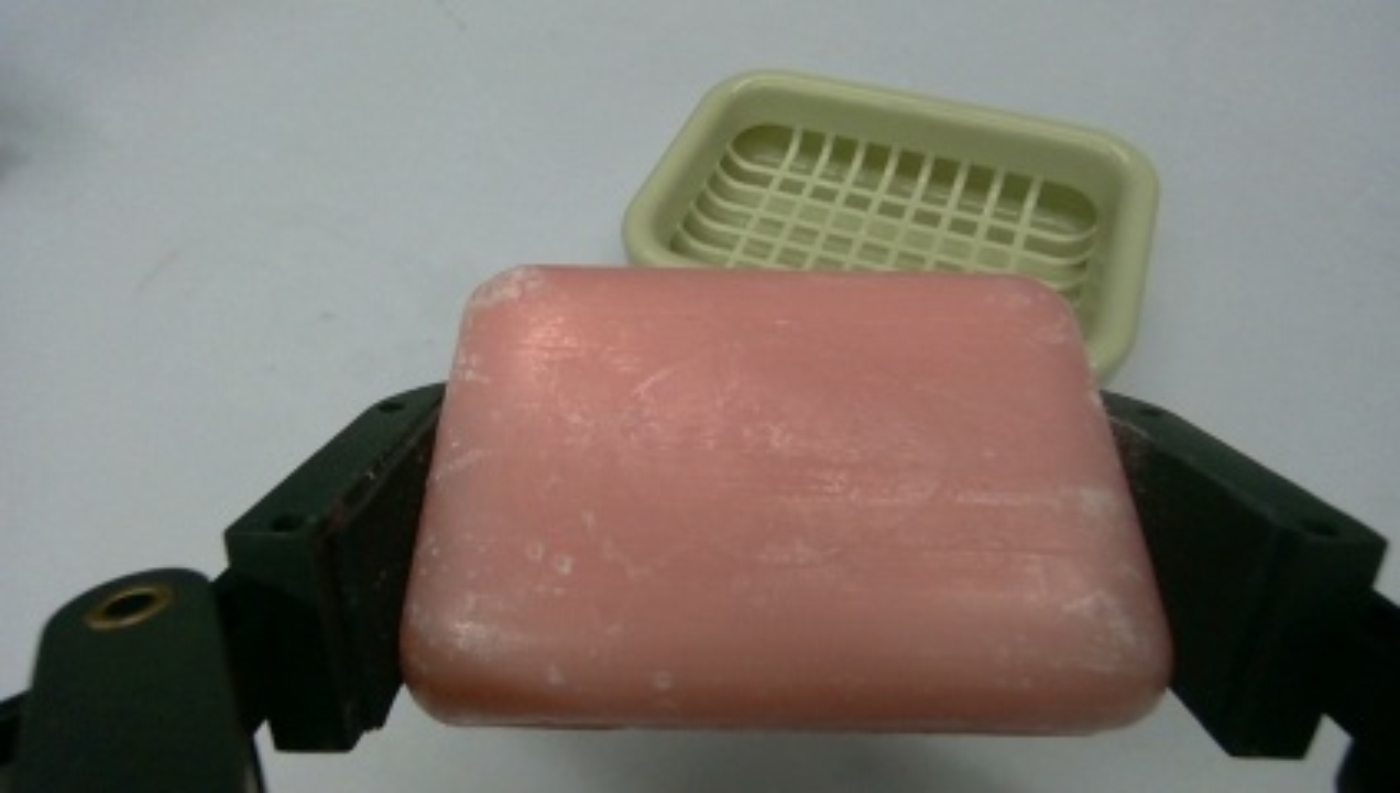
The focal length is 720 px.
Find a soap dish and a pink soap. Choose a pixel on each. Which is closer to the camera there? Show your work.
Soap dish: at (823, 173), depth ≈ 21.5 cm
Pink soap: at (780, 523), depth ≈ 7.0 cm
Comparison: 7.0 < 21.5
Closer: pink soap
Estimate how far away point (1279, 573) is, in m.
0.064
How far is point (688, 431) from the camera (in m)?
0.075
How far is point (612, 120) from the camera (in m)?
0.256
